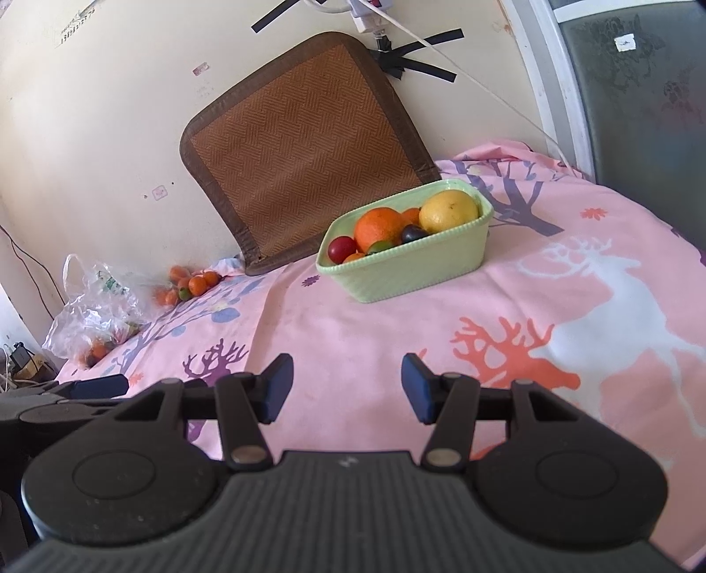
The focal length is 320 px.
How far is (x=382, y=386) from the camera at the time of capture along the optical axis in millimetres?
222

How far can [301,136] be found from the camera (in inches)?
20.44

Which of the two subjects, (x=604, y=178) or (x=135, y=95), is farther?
(x=135, y=95)

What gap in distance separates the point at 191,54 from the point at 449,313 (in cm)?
61.0

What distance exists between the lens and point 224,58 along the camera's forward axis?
46.0 cm

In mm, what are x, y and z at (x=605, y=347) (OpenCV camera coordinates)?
(167, 42, 159)

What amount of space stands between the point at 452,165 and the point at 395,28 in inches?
10.43

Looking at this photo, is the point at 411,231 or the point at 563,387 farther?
the point at 411,231

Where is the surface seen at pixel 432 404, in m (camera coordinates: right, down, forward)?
(0.025, 0.035, 0.087)

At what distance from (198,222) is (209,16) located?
1.369 ft

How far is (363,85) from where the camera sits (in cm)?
46.9

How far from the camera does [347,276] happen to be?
0.957 feet

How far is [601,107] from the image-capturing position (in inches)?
12.84

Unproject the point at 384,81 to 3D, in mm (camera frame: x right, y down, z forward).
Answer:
(65, -332, 467)

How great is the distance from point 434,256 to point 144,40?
2.205ft

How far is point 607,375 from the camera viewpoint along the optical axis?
14.4 cm

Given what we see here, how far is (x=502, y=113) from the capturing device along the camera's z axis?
495 mm

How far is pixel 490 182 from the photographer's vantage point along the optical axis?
433 millimetres

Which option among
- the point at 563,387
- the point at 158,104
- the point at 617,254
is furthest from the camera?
the point at 158,104

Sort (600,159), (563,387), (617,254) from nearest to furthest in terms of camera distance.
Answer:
1. (563,387)
2. (617,254)
3. (600,159)

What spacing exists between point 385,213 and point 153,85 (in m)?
0.542

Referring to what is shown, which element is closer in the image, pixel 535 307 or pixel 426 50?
pixel 535 307

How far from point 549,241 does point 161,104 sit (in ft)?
2.188
